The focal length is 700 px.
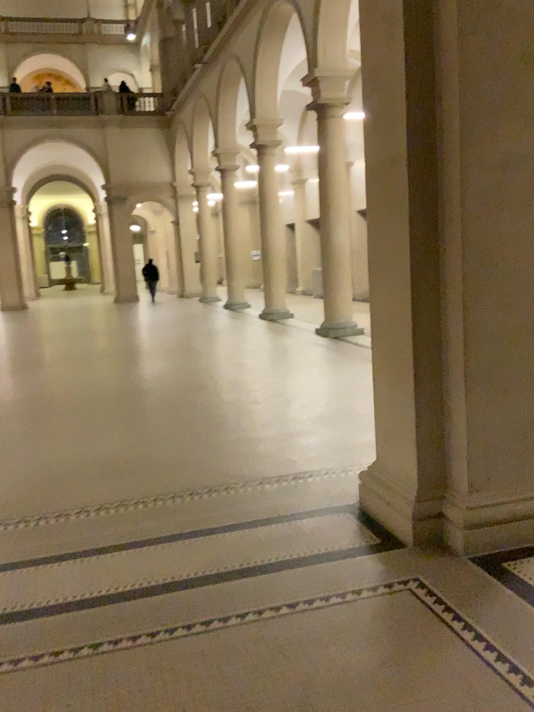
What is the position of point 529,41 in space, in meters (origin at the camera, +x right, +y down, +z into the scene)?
(1.31, -1.56, 3.45)

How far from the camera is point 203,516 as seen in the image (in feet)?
14.3

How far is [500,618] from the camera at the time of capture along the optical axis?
300 centimetres

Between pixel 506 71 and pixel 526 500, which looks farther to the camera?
pixel 526 500

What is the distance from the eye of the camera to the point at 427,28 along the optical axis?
139 inches

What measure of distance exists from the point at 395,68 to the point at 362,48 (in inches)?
9.3

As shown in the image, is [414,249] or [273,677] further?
[414,249]

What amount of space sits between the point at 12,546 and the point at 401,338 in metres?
2.53

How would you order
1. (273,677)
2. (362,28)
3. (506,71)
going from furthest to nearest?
(362,28) > (506,71) > (273,677)

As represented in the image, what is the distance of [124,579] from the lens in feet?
11.8

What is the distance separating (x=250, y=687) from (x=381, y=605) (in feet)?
2.63

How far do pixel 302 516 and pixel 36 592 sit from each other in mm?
1582

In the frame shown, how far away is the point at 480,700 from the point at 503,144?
2.53 metres

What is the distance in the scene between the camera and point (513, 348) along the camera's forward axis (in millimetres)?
3675

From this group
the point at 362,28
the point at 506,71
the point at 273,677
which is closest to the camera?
the point at 273,677

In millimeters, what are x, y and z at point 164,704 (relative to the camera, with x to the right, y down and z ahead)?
(-372, 1262, 2569)

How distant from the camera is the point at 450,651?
9.12ft

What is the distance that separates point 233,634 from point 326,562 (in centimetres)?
79

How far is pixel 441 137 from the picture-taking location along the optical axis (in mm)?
3583

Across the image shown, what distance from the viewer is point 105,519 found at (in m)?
4.41

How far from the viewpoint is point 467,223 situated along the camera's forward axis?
3.52 metres

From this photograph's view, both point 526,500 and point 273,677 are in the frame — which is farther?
point 526,500

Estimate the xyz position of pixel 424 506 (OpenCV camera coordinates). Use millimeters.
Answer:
(861, 821, 3839)
